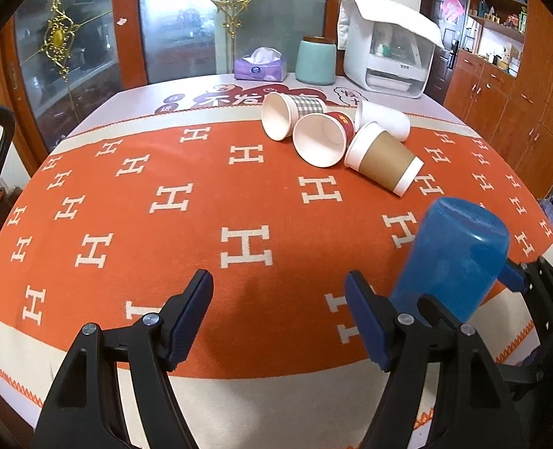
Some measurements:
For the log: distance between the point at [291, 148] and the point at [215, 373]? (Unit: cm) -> 29.7 centimeters
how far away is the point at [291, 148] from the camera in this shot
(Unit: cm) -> 32.6 centimeters
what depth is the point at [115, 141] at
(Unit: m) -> 0.342 meters
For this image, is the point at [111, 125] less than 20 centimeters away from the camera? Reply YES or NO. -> NO
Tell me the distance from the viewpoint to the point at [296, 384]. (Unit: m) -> 0.140 meters
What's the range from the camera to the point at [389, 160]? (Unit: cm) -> 24.0 centimeters
